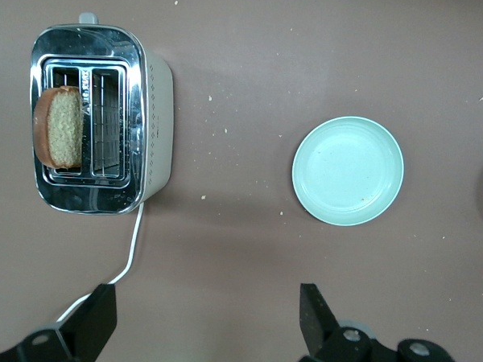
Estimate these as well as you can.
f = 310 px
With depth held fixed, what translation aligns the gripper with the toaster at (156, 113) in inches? 3.7 left, 4.8 up
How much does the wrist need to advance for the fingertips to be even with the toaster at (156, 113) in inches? 11.6
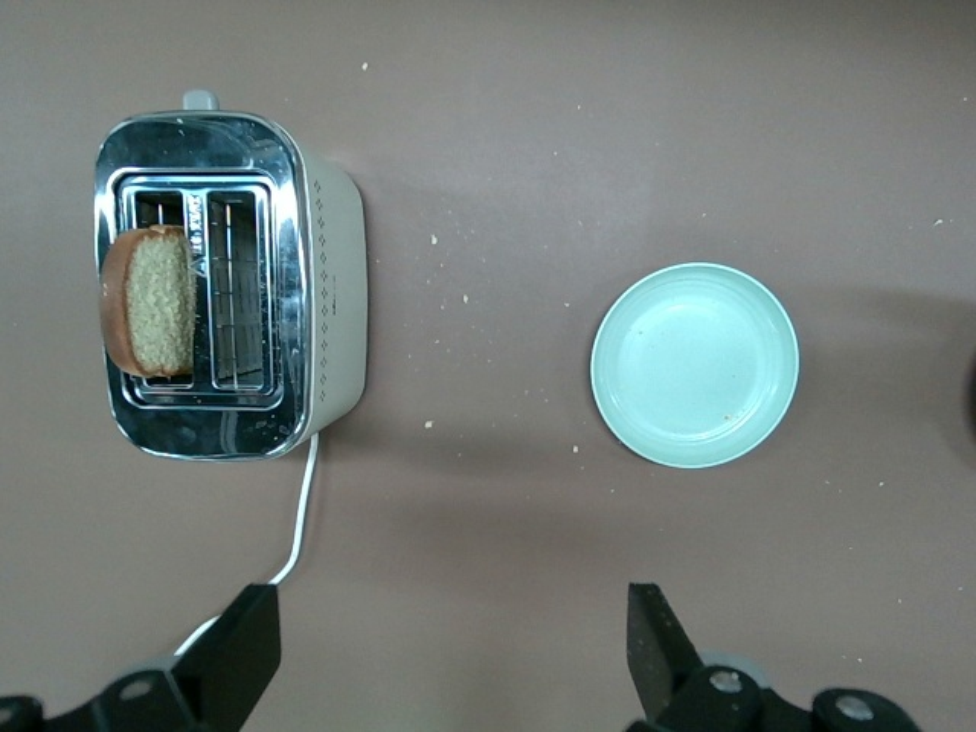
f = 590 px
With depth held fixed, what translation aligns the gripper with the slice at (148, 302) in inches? 8.7 left, 3.5 up
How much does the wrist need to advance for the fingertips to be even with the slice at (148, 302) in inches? 9.3
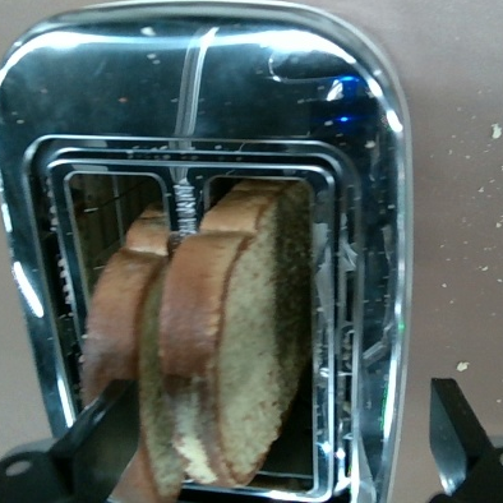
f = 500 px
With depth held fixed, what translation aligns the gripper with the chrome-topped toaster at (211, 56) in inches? 0.9 left, 4.2 up
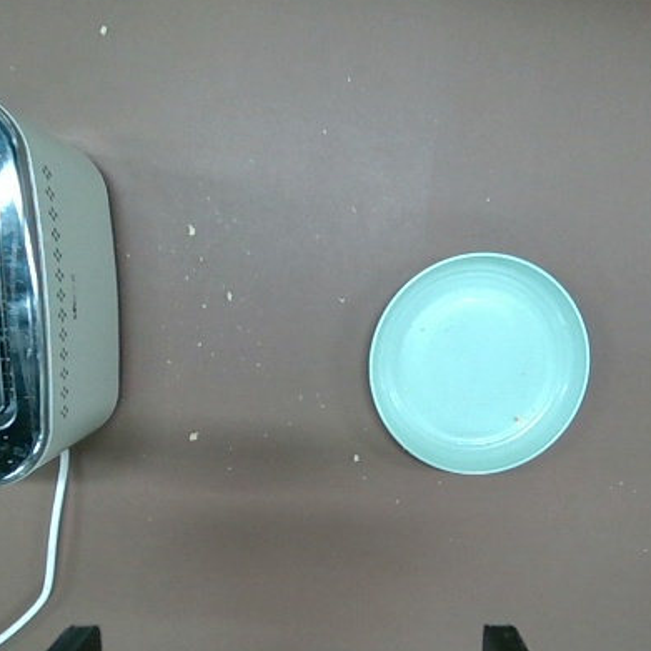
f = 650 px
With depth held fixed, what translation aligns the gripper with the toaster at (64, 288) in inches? 6.8 left, 4.3 up
